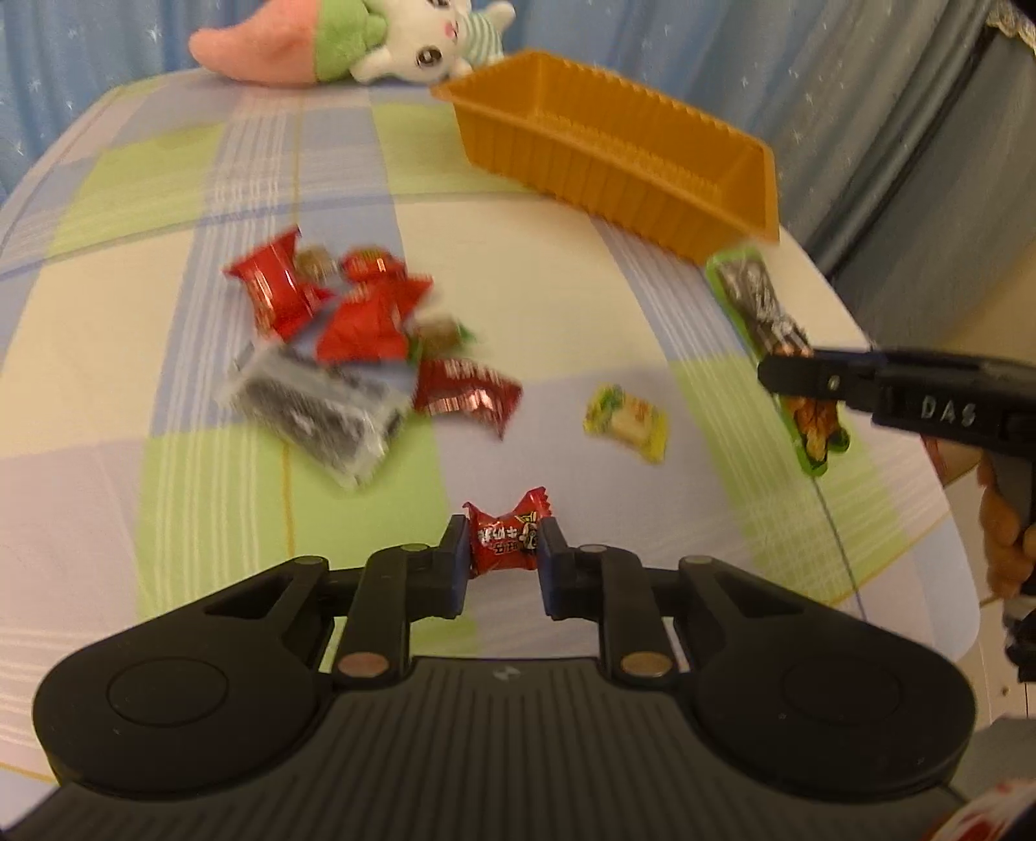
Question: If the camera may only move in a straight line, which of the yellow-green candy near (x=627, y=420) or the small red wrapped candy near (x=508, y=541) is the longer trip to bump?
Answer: The yellow-green candy

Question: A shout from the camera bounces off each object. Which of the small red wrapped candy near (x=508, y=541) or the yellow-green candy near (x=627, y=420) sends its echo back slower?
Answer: The yellow-green candy

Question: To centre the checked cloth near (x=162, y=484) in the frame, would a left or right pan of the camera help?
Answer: Left

